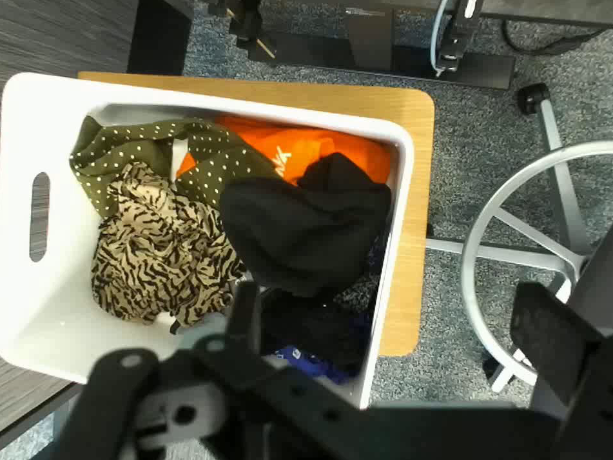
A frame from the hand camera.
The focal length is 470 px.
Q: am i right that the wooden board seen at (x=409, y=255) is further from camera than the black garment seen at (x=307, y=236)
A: Yes
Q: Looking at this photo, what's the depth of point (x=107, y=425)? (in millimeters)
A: 86 mm
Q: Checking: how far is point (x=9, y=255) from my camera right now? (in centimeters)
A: 46.6 cm
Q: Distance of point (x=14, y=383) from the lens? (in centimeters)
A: 98.3 cm
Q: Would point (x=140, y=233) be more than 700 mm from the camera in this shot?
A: No
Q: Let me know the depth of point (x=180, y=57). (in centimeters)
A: 128.2 cm
